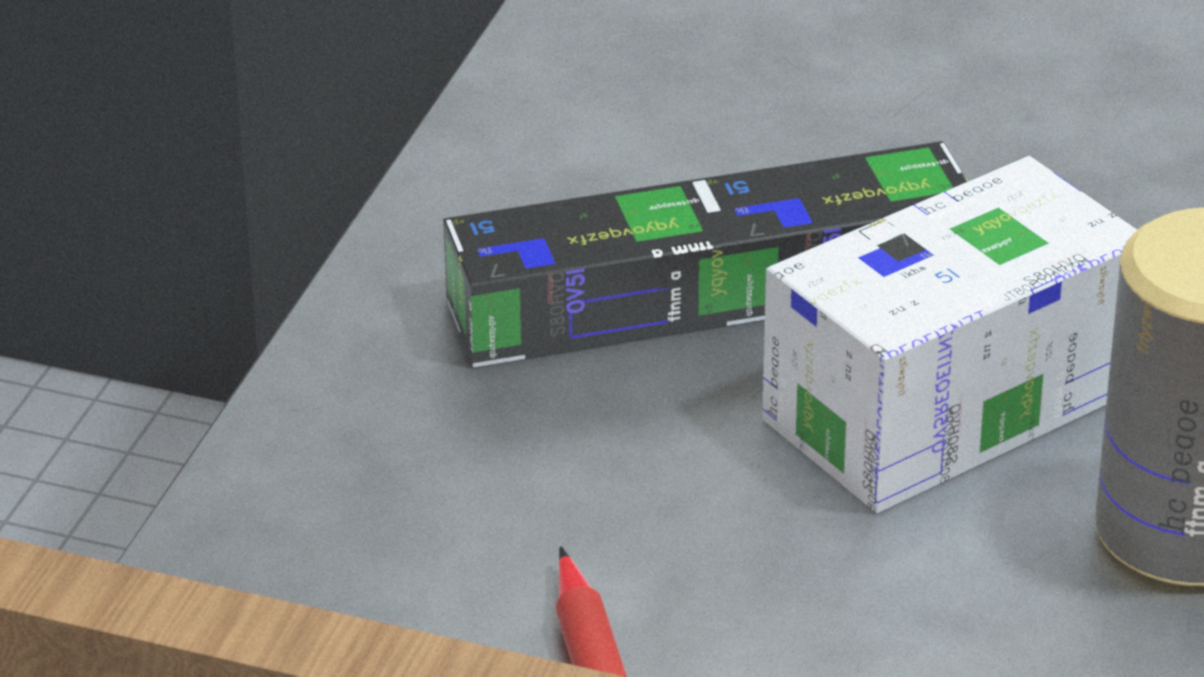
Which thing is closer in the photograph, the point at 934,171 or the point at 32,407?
the point at 934,171

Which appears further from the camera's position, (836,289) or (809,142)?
(809,142)

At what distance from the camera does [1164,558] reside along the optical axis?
1.265 metres

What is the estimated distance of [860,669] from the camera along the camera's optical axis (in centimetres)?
124.1

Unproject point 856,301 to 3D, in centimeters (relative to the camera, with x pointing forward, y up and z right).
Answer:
(129.3, 1.3, 9.1)

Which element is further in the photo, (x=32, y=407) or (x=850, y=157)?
(x=32, y=407)

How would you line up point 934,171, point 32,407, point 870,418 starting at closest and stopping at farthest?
point 870,418, point 934,171, point 32,407

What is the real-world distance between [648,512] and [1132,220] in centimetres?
26.9

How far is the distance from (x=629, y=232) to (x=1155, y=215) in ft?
0.741

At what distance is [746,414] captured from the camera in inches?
53.37

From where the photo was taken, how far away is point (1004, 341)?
1.301 meters

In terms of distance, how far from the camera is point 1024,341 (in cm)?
130.8

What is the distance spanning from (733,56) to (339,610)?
391mm

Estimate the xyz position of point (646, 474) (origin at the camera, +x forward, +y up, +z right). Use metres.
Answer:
(1.327, -0.050, 0.016)

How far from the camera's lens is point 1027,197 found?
4.410ft

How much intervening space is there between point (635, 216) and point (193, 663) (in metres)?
0.689

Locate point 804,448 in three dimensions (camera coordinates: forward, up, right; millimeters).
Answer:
(1333, -40, 75)

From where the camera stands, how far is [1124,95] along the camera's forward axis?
1.530m

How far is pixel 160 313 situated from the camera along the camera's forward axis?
240.3 centimetres

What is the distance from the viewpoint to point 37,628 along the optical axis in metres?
0.727

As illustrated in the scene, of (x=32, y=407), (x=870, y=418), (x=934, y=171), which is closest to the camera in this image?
(x=870, y=418)

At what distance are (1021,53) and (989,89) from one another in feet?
0.110

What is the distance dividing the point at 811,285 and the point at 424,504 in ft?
0.528
